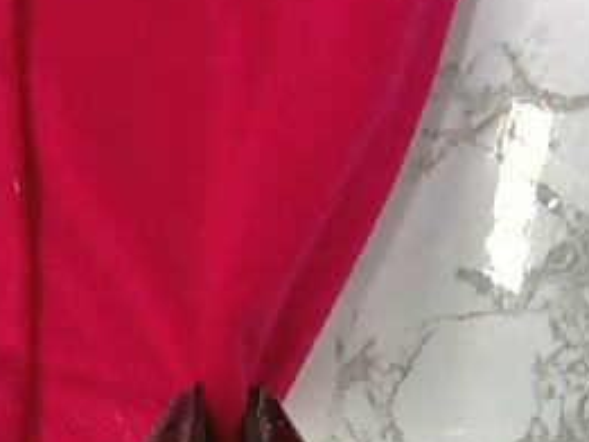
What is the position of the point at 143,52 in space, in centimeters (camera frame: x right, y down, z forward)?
(-2.6, -2.9, 15.3)

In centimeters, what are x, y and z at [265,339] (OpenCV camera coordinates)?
(-0.5, 2.0, 15.1)

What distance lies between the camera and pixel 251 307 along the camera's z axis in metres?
0.151

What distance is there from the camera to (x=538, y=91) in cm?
15.2

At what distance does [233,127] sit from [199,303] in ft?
0.103

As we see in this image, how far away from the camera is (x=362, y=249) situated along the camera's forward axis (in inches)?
6.06

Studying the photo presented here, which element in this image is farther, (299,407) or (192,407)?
(299,407)

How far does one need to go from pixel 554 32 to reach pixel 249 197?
0.057 meters

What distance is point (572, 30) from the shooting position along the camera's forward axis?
0.491 feet

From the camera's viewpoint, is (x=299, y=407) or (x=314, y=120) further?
(x=299, y=407)

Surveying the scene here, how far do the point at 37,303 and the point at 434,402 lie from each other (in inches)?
3.02

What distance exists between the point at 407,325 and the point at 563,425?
3.4 cm

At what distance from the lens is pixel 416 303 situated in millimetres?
161

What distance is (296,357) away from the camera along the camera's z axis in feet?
0.508

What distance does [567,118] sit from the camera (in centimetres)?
15.2

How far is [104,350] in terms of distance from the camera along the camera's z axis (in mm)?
162

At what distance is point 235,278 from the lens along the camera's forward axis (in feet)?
0.497

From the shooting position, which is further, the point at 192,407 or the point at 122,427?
the point at 122,427

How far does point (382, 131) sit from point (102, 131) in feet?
0.159

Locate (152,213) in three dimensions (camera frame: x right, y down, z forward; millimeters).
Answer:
(-25, -1, 156)

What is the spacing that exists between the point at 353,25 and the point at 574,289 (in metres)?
0.060
